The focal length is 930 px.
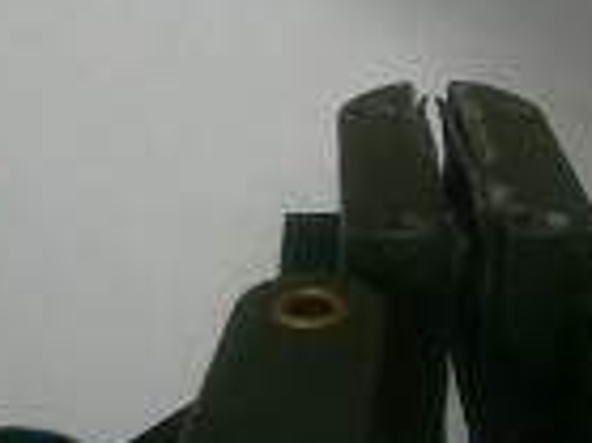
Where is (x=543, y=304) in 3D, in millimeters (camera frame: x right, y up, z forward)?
(22, -7, 80)

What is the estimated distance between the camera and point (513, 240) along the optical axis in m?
0.079

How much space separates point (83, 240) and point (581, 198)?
0.088 m

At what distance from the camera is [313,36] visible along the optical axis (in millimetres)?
155

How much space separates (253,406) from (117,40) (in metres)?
0.113

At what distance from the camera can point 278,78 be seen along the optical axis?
15.3 centimetres

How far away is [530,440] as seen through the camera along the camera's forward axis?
0.271 ft

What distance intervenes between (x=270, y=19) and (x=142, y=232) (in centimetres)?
4.3

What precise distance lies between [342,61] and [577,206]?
0.245 feet

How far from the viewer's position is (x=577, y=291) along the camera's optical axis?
8.0cm

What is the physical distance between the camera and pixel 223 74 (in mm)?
156

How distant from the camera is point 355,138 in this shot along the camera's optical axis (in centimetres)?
9.9

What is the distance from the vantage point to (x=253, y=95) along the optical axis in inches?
6.03

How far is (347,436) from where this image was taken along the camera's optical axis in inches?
2.46

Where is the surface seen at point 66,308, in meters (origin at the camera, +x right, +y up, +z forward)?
(-0.035, -0.013, 0.144)

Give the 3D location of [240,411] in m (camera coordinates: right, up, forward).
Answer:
(-0.004, -0.013, 0.066)
